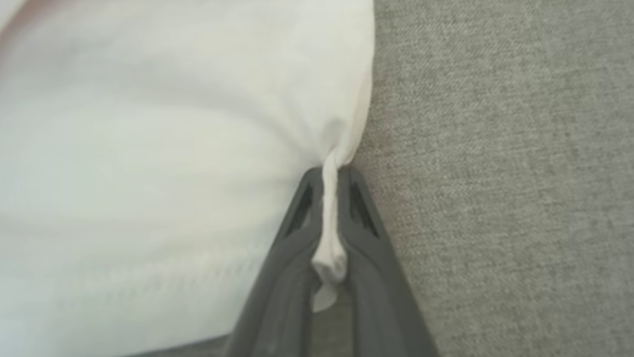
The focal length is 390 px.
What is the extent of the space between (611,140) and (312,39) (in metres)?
0.086

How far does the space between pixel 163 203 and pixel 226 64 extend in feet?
0.128

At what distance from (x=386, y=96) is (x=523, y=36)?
0.147ft

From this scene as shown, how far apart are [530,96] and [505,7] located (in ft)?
0.094

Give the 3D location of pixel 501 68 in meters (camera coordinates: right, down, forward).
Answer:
(0.051, -0.031, 0.103)

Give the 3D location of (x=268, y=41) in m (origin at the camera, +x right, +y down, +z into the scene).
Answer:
(-0.013, -0.037, 0.105)

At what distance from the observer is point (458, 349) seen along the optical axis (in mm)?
88

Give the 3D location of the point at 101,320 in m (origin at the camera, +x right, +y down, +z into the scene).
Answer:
(-0.050, 0.033, 0.093)

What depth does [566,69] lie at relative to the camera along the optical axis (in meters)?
0.102

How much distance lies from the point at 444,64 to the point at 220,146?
0.210ft

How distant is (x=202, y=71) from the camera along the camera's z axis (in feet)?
0.333

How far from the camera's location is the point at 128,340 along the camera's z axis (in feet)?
0.303

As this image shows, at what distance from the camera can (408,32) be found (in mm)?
106

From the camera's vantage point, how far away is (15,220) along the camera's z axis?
96 mm

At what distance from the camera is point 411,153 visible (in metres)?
0.098

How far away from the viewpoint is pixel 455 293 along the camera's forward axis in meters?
0.090

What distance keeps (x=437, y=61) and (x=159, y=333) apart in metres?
0.099

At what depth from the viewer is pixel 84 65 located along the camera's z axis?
0.336ft
